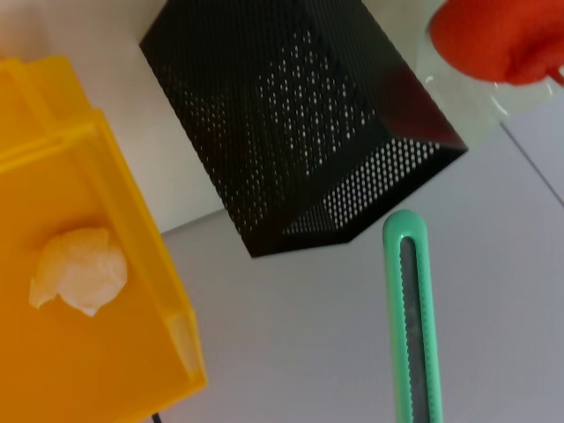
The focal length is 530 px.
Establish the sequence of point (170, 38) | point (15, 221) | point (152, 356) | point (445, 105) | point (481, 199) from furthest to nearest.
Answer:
1. point (481, 199)
2. point (445, 105)
3. point (152, 356)
4. point (15, 221)
5. point (170, 38)

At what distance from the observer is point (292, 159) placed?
18.5 centimetres

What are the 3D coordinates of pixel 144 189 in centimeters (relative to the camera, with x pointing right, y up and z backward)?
(-9.0, 1.5, -33.7)

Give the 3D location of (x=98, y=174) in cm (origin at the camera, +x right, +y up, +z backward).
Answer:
(-6.2, 1.3, -17.5)

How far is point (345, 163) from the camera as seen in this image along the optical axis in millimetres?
172

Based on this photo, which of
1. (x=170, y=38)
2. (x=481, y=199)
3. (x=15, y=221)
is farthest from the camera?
(x=481, y=199)

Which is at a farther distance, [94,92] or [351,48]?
[94,92]

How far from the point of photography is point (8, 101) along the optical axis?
0.17 metres

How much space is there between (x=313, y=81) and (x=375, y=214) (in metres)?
0.08

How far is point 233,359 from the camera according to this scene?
0.40m

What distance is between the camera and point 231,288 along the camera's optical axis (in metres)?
0.42

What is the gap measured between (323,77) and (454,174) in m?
0.36

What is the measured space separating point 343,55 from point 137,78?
0.376 ft

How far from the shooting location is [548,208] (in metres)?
0.51

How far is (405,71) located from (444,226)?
29.2 centimetres

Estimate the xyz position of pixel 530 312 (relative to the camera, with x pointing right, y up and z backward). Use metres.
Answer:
(0.207, -0.085, -0.458)

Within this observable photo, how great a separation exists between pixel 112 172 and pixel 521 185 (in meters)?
0.44

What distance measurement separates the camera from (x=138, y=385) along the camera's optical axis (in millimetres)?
324

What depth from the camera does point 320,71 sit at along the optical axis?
0.583 ft

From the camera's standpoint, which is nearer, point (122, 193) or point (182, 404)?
point (122, 193)

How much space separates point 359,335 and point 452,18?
244 mm

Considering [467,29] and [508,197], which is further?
[508,197]

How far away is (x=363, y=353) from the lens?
0.42 metres
